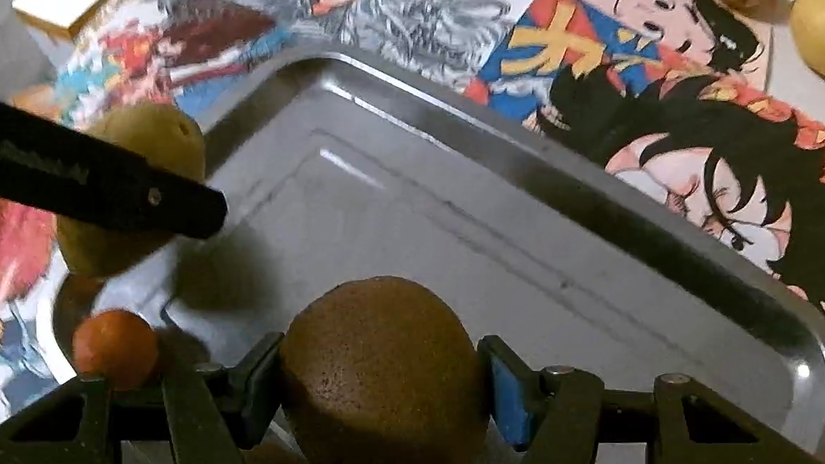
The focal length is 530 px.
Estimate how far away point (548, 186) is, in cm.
21.0
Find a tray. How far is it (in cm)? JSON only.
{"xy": [348, 167], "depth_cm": 23.3}
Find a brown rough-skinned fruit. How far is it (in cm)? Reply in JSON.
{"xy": [384, 378], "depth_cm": 10.7}
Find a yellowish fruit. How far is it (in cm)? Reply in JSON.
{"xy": [816, 30], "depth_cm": 21.6}
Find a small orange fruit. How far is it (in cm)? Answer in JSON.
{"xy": [116, 343], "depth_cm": 17.4}
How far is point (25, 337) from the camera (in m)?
0.208
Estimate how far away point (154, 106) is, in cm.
17.4
